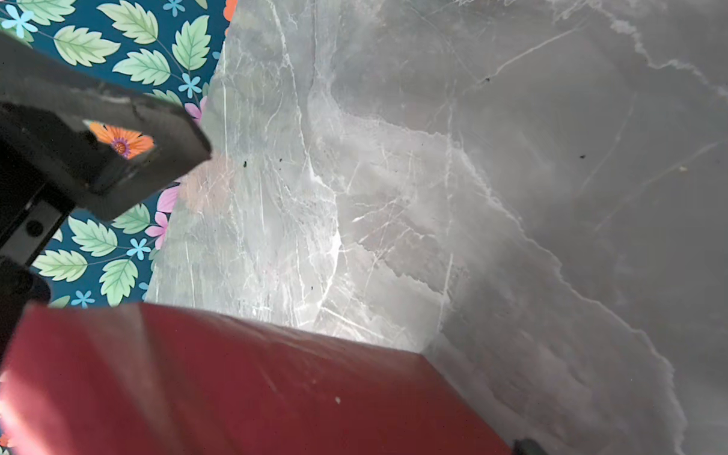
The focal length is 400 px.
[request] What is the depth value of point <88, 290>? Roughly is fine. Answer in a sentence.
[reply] Point <88, 290> lies at roughly 0.62 meters from the camera.
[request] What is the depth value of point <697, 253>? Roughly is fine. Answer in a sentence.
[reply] Point <697, 253> lies at roughly 0.14 meters from the camera.
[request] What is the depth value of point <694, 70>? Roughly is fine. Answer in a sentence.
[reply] Point <694, 70> lies at roughly 0.15 meters from the camera.
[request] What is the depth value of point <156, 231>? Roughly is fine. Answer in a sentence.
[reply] Point <156, 231> lies at roughly 0.65 meters from the camera.
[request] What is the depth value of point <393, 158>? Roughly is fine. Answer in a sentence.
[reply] Point <393, 158> lies at roughly 0.26 meters from the camera.
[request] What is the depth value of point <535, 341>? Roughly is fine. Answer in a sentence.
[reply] Point <535, 341> lies at roughly 0.18 meters from the camera.
